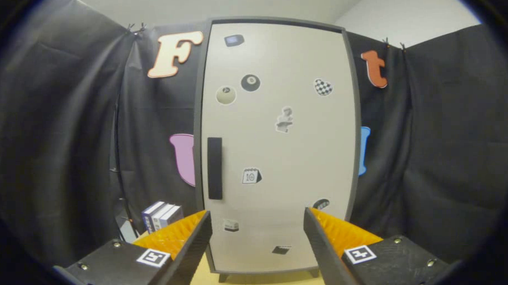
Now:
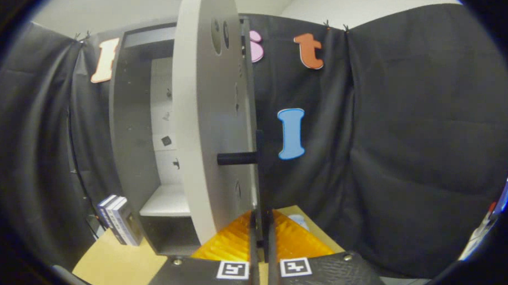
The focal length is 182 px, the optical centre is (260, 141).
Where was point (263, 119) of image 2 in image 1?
hidden
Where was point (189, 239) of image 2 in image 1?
hidden
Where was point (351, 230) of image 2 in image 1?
hidden
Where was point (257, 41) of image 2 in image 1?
hidden
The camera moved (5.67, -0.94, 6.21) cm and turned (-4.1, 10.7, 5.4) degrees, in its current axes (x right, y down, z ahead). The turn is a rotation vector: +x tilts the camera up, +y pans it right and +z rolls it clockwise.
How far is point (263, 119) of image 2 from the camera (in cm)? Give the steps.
Match in image 1: hidden, so can't triangulate
Depth by eye ≈ 96.8 cm
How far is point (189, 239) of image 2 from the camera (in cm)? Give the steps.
Match in image 1: hidden, so can't triangulate
Depth by eye ≈ 52.6 cm
